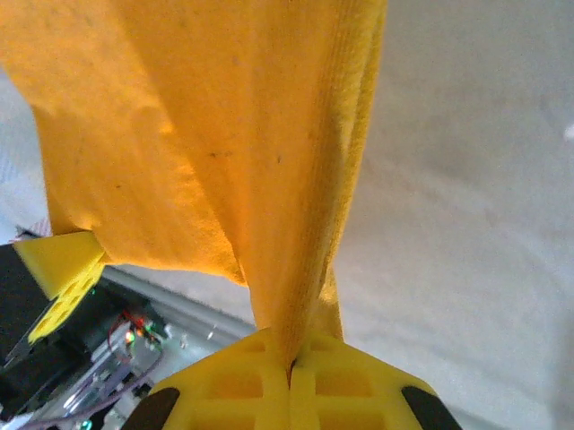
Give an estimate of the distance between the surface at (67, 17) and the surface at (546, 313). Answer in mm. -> 204 millimetres.
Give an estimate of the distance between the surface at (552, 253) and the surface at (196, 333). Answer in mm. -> 338 millimetres.
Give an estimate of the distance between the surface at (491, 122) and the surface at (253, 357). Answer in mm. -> 79 millimetres.
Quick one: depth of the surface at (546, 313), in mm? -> 112 millimetres.
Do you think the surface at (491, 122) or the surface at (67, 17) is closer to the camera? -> The surface at (491, 122).
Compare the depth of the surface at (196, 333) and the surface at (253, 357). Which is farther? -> The surface at (196, 333).
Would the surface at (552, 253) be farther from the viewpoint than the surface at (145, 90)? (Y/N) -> N.
